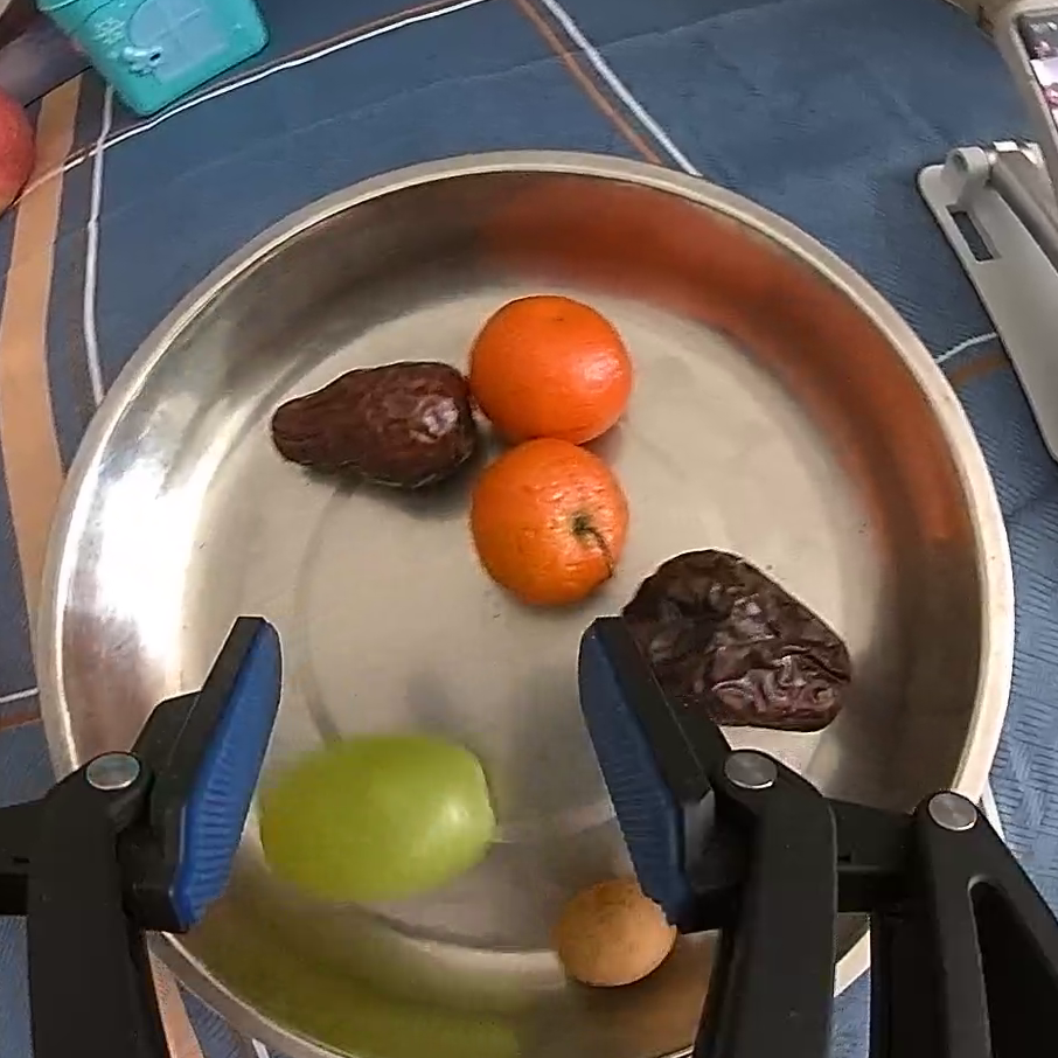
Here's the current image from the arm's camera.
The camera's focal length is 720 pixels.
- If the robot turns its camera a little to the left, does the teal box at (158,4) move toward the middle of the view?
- Yes.
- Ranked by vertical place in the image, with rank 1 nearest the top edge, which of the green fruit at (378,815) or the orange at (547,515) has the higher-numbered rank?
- The green fruit.
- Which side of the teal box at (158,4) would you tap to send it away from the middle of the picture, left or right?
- Right.
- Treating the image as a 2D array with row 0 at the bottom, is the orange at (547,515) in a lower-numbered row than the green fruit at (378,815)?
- No.
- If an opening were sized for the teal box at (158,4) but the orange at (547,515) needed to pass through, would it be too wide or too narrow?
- Too wide.
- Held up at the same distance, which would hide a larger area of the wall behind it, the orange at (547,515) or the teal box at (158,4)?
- The teal box.
